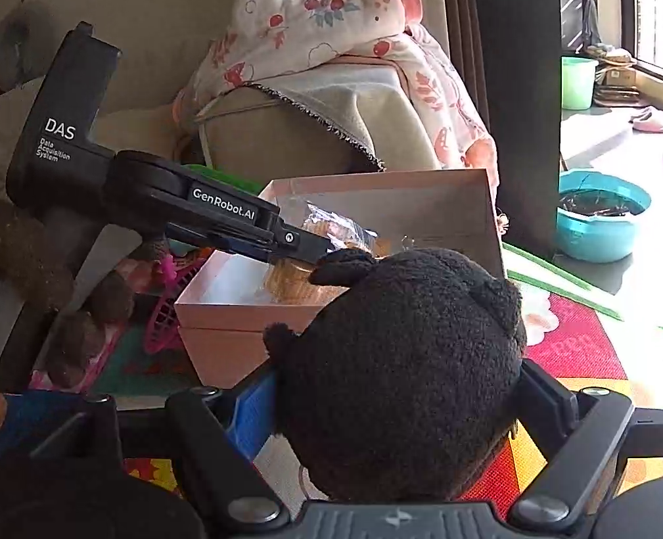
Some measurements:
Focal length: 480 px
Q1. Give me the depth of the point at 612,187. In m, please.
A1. 1.38

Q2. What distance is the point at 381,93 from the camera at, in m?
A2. 0.50

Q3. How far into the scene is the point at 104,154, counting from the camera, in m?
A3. 0.21

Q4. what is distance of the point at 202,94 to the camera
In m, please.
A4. 0.63

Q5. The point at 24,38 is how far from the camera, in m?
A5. 1.24

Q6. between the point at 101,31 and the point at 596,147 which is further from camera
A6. point at 596,147

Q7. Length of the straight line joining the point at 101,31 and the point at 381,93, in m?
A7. 1.22

